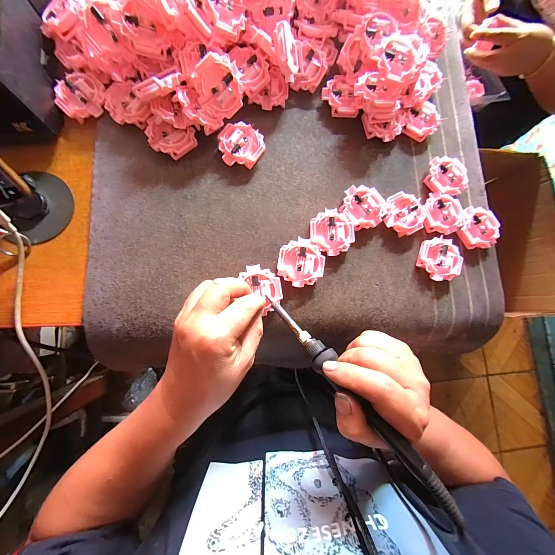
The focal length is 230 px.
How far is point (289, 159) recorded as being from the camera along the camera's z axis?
29.6 centimetres

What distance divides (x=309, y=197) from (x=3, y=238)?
331 millimetres

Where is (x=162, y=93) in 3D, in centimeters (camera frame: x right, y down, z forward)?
(-11.9, -19.1, 24.3)

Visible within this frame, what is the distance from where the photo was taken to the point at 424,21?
1.025 feet

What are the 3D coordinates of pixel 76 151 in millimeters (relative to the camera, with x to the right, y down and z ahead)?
(-234, -146, 273)

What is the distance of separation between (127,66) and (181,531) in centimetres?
46.9

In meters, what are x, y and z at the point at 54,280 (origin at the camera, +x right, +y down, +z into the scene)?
(-0.238, 0.003, 0.250)

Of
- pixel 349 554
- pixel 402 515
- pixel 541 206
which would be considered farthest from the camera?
pixel 541 206

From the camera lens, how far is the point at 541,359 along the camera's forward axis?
100.7 cm

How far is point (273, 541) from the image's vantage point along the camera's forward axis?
19.4cm

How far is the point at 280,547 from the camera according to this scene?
0.624 ft

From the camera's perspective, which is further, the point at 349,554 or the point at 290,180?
the point at 290,180

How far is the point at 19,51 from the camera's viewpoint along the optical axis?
0.746ft

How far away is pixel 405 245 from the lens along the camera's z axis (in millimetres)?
300

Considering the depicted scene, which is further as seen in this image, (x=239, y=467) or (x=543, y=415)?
(x=543, y=415)

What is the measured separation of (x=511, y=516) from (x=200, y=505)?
0.293 m

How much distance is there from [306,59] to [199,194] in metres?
0.221

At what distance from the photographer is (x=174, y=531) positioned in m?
0.203

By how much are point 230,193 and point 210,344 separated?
0.182 meters

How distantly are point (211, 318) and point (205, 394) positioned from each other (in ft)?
0.203

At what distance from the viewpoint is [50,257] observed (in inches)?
9.99

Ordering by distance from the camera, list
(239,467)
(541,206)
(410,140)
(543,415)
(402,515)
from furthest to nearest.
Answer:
(543,415) → (541,206) → (410,140) → (239,467) → (402,515)

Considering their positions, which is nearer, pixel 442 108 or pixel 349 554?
pixel 349 554
